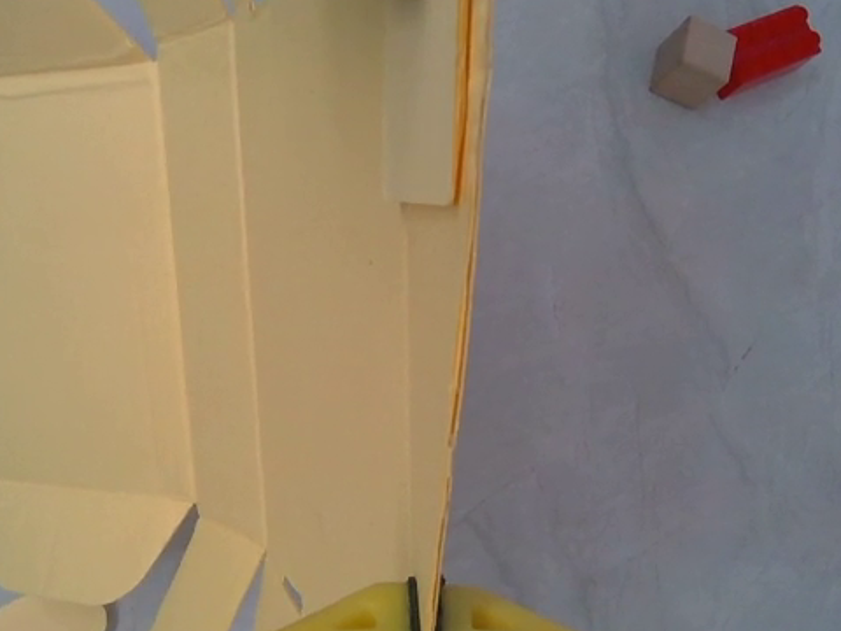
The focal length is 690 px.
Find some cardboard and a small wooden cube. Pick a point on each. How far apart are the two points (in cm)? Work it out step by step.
Cardboard: pixel (172, 304), depth ≈ 22.0 cm
Small wooden cube: pixel (694, 58), depth ≈ 35.9 cm
Gap across the image ≈ 26.5 cm
Depth gap = 35.9 − 22.0 = 13.9 cm
Distance = √(gap across the image² + depth gap²) = √(26.5² + 13.9²) = 29.9 cm
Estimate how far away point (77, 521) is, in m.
0.241
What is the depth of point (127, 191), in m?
0.216
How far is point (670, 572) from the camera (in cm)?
34.7
